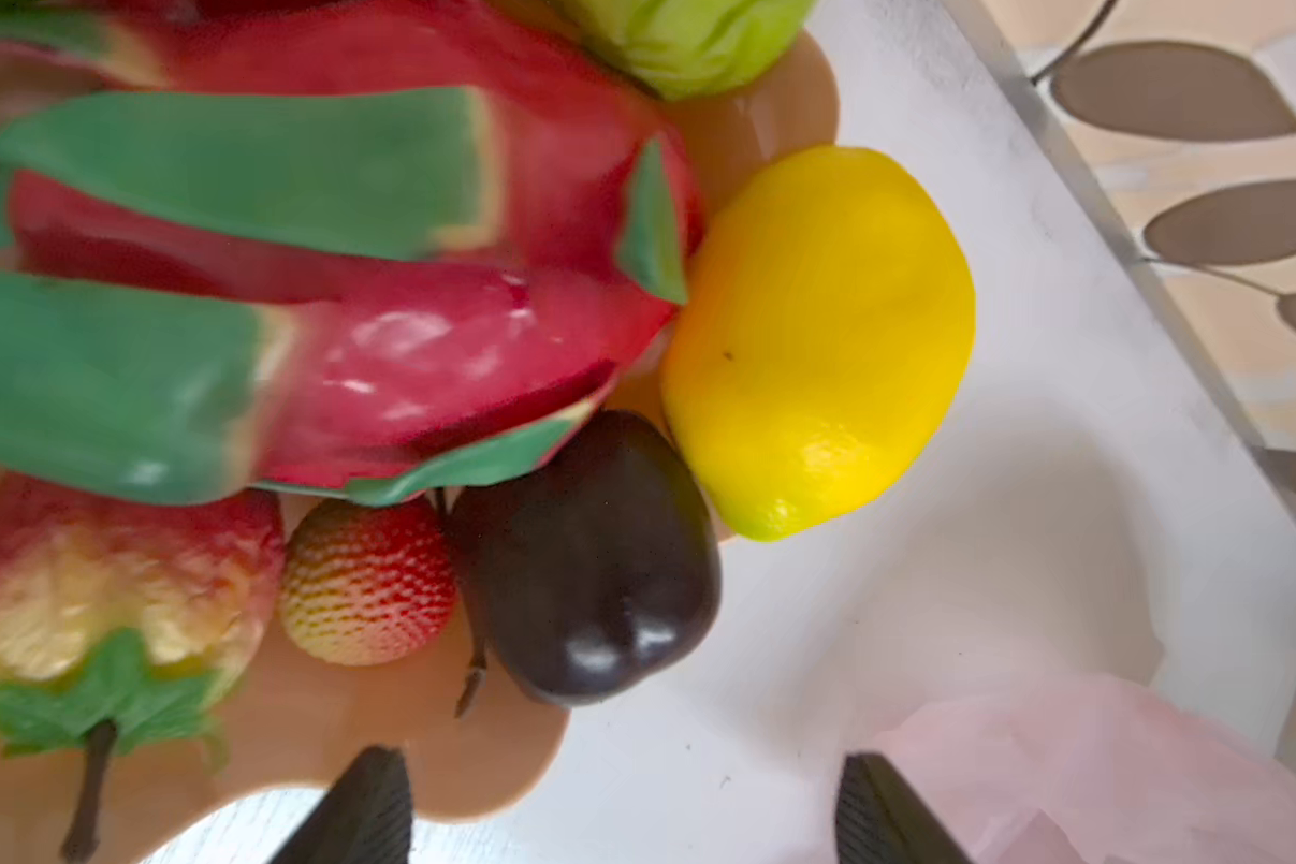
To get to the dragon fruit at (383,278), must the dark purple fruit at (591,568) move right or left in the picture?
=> Left.
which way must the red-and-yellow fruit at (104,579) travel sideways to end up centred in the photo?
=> Right.
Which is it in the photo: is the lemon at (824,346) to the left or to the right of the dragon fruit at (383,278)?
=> Right.
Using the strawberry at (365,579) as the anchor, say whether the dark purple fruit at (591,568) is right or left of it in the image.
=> Right.
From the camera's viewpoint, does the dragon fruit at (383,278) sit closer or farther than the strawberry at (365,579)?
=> Closer.
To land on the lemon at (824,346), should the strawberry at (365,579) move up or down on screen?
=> Up.
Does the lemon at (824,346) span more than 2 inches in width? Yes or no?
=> Yes.
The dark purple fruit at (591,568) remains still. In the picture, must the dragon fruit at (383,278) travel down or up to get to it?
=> Down.
